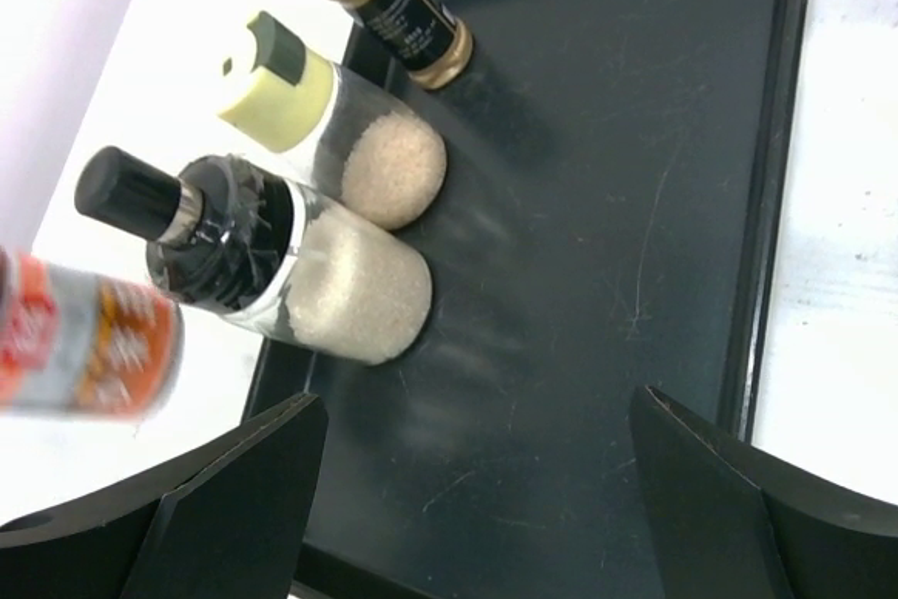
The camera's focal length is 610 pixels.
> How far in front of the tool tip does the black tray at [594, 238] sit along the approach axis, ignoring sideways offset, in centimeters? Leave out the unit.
11.2
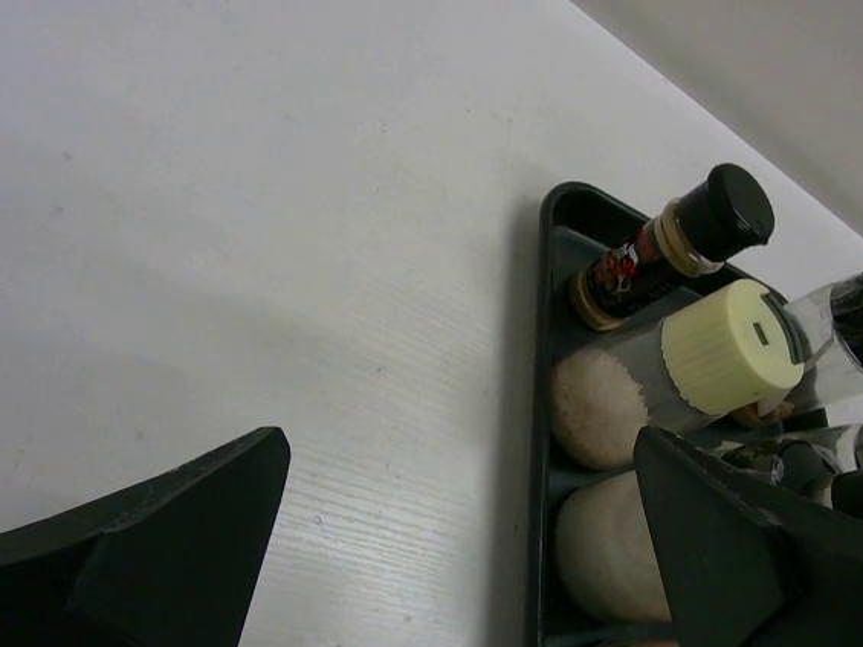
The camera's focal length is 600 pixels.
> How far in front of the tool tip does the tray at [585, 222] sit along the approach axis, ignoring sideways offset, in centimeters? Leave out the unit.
21.5
